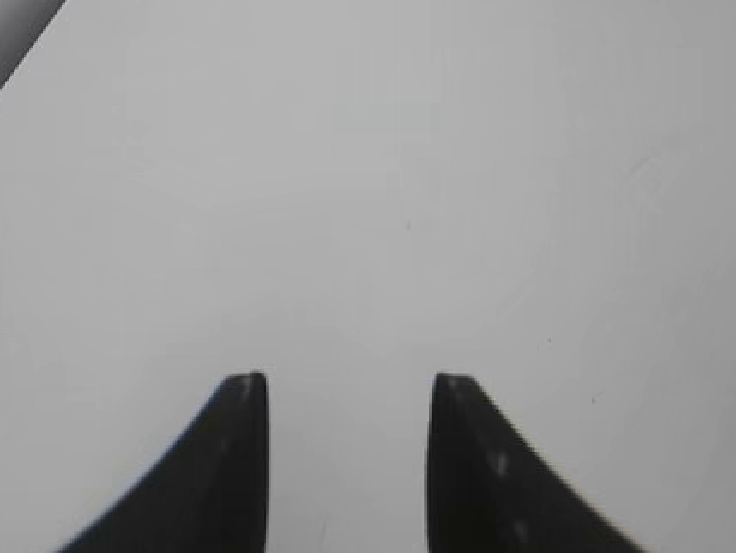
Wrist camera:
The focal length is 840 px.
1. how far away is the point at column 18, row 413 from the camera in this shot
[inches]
I'd say 14 in.
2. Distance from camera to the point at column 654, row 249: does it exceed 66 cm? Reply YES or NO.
NO
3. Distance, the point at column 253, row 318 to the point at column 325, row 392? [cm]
approx 5 cm
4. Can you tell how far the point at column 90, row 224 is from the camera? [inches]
17 in, roughly.
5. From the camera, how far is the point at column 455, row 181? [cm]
Estimated at 49 cm.
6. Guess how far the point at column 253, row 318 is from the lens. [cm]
Depth: 41 cm.
